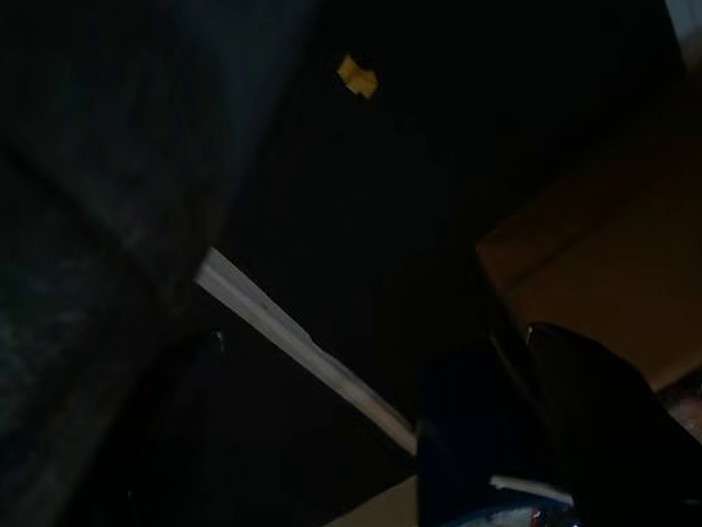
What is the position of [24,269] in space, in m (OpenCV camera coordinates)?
(-0.097, 0.002, 0.150)

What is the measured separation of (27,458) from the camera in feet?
0.358

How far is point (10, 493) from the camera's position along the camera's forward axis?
0.098m

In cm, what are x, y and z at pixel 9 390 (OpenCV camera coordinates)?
(-9.4, 3.5, 13.8)

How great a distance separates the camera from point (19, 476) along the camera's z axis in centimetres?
10.3

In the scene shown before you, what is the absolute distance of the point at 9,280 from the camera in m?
0.144

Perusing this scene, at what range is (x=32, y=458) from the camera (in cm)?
10.7

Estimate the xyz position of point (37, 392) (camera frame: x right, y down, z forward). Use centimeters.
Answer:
(-8.9, 3.7, 14.3)

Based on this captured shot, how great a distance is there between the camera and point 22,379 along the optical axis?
0.143 metres

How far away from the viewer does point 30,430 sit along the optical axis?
128 mm

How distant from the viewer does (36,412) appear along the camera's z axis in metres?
0.137

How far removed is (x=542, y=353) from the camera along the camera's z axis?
0.339ft
